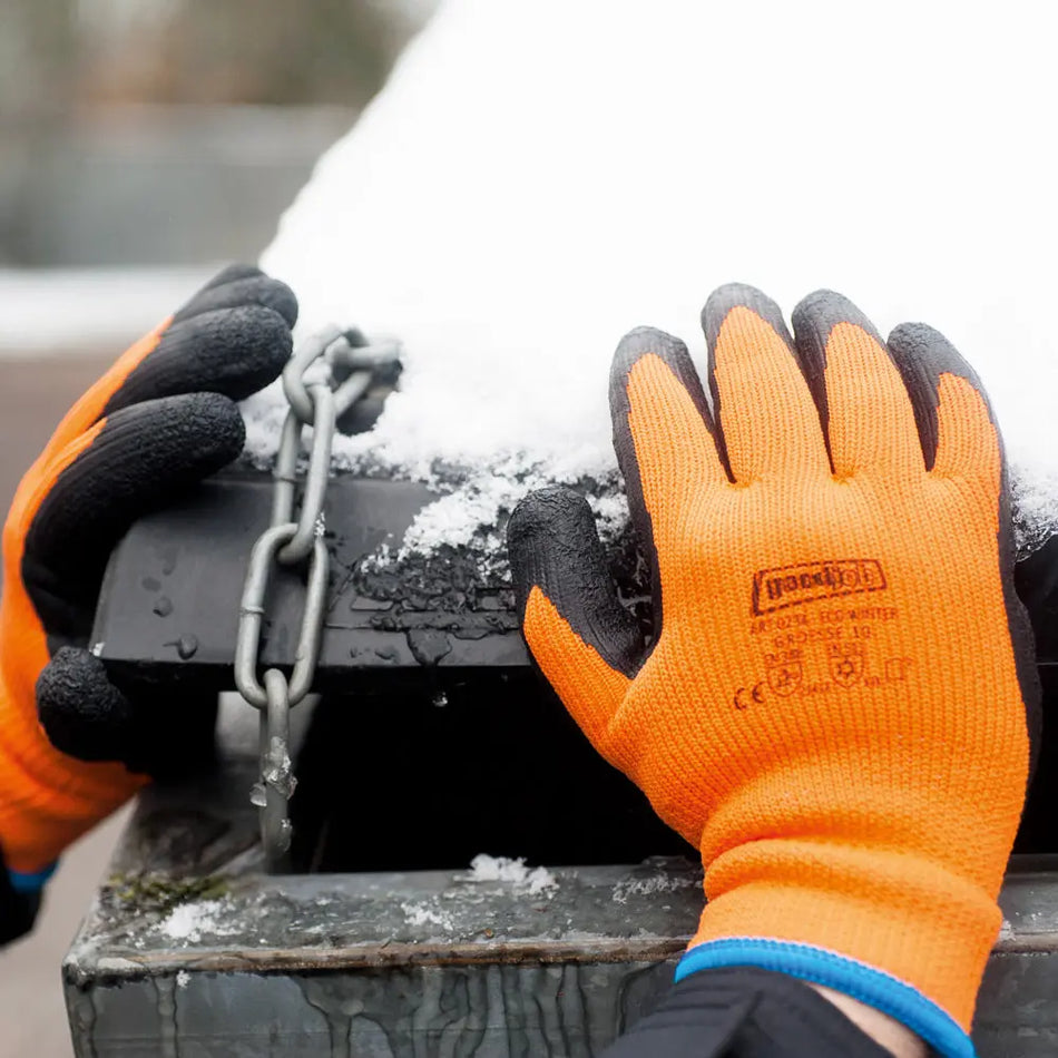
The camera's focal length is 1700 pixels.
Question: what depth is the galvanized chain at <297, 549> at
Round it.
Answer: 49 centimeters

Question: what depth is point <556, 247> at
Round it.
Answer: 59 centimeters

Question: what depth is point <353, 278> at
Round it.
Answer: 60 centimeters

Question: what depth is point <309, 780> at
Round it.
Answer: 59 centimeters

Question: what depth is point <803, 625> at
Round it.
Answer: 45 centimeters

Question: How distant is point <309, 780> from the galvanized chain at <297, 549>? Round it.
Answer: 12 centimeters

